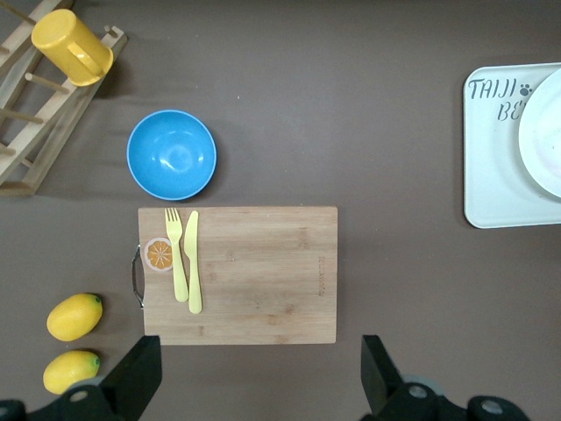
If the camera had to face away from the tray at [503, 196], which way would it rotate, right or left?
left
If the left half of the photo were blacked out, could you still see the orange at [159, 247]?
no
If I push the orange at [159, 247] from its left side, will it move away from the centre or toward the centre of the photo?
toward the centre
